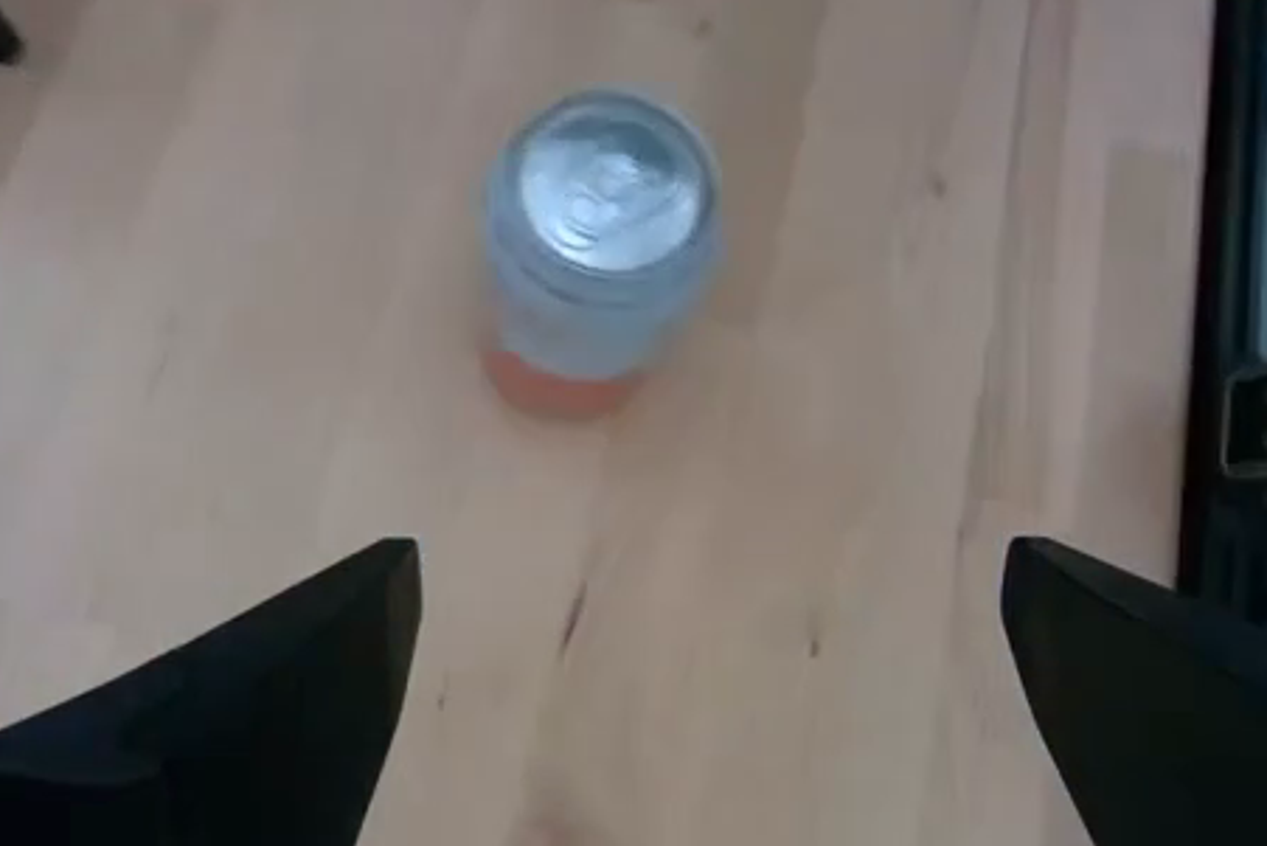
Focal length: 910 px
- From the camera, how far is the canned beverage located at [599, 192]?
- I'd estimate 22.9 cm.
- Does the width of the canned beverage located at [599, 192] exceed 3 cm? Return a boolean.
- true
